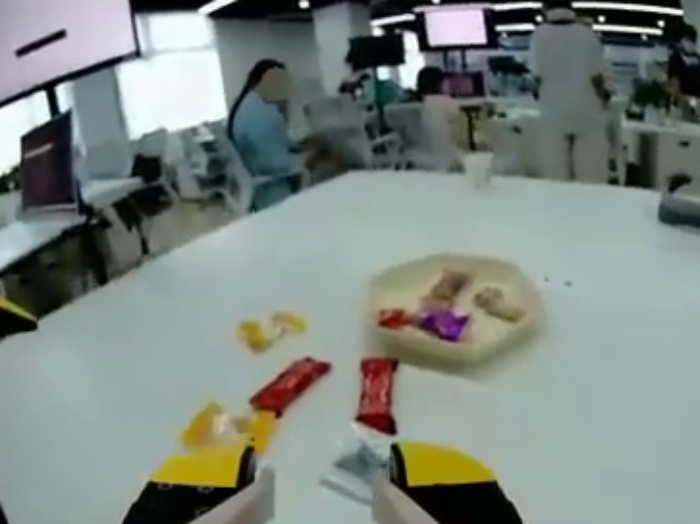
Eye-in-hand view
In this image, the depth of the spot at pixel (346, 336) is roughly 45 centimeters.
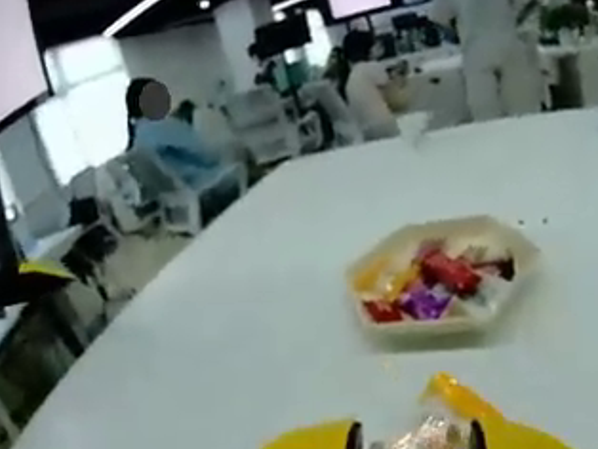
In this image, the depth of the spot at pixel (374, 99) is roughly 233 centimeters.
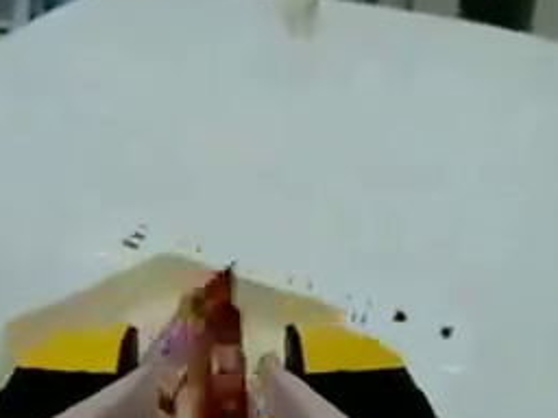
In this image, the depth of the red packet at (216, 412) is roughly 12 centimeters.
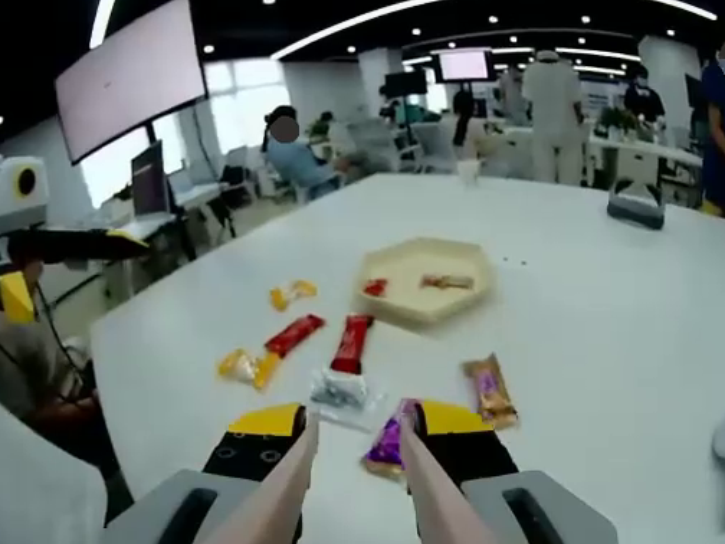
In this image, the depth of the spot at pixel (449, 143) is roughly 215 centimeters.
